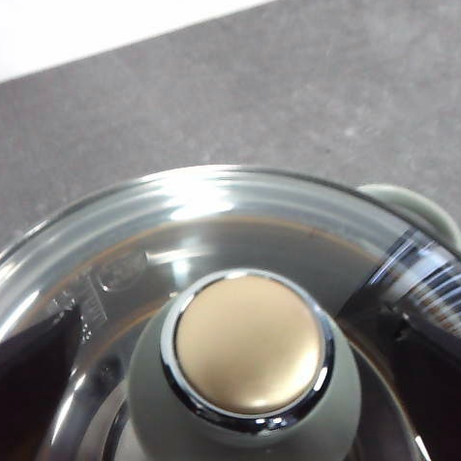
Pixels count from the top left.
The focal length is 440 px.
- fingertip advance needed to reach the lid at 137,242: 0.084 m.
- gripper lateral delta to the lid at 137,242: Left by 0.046 m.
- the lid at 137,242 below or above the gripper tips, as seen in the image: Above.
